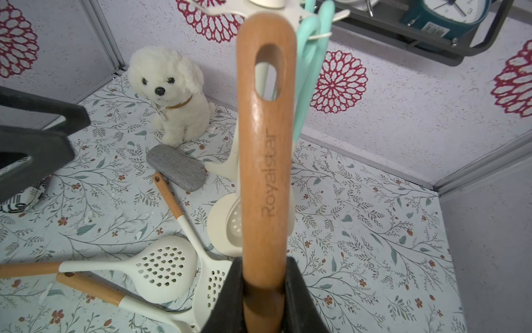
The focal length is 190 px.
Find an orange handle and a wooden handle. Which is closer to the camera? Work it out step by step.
Orange handle: pixel (159, 181), depth ≈ 44.2 cm
Wooden handle: pixel (266, 36), depth ≈ 5.8 cm
Depths: 5.8 < 44.2
Answer: wooden handle
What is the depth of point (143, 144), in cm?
51.5
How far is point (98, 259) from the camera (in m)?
0.366
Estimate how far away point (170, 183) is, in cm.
46.9
